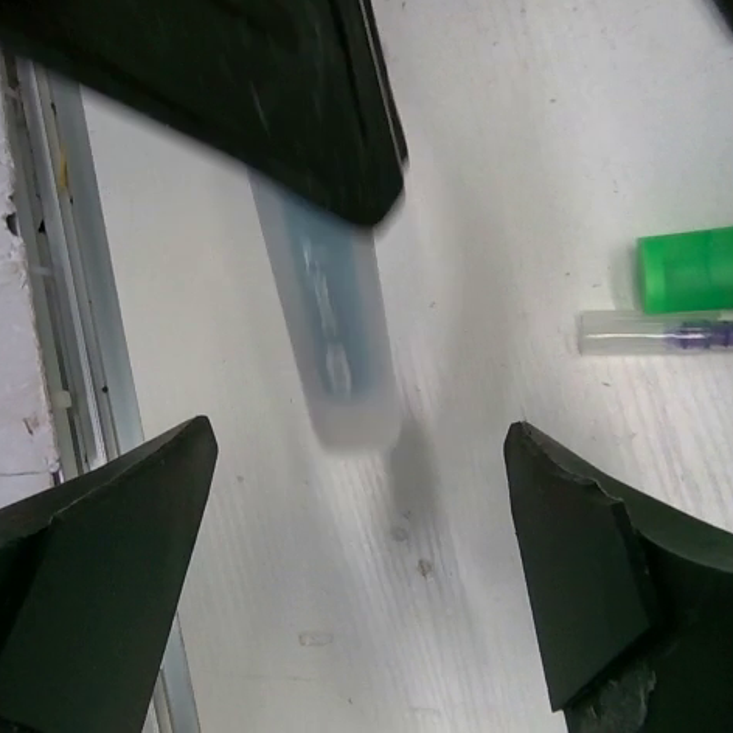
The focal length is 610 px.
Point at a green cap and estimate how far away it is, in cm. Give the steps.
Pixel: (699, 270)
Edge pixels: (695, 231), (700, 309)
Apparent size = √((700 − 695)² + (309 − 231)²) = 78 px
True size ≈ 2.5 cm
Distance from the camera = focal length × true size / apparent size = 610 × 2.5 / 78 = 19.6 cm
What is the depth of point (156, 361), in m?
0.259
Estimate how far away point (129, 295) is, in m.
0.266
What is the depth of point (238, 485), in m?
0.244
